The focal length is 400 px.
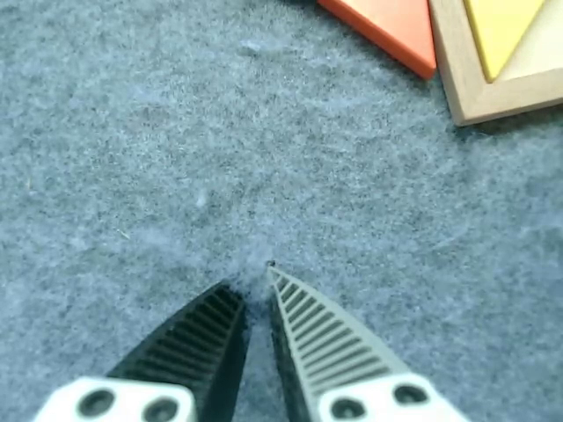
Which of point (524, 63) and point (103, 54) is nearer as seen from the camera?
point (524, 63)

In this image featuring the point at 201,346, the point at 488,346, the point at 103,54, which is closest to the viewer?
the point at 201,346

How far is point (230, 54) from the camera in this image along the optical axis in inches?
5.53

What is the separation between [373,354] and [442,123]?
3.27 inches

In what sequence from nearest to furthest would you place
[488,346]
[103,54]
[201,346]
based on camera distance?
[201,346] < [488,346] < [103,54]

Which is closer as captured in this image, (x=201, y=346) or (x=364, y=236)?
(x=201, y=346)

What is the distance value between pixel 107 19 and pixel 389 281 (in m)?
0.14

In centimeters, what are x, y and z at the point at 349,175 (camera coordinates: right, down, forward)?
(2.3, -1.2, 13.2)

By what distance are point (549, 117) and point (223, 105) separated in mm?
108

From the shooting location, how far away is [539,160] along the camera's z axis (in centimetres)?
12.8

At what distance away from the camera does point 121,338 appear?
0.441 ft

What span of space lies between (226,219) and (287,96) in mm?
47

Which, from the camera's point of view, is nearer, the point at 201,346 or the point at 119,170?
the point at 201,346

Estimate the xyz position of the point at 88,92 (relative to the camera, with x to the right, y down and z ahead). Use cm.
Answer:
(-6.9, -4.3, 14.4)

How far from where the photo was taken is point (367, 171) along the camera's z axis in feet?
0.43

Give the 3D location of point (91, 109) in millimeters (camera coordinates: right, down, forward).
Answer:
(-68, -37, 144)

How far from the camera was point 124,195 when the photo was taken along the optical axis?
5.48 inches

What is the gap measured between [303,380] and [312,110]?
0.09m

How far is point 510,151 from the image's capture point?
0.13 meters

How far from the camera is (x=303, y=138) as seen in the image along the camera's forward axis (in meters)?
0.14

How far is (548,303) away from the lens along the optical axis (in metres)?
0.12

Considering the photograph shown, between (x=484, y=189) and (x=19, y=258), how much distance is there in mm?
160

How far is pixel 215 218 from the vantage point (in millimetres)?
135
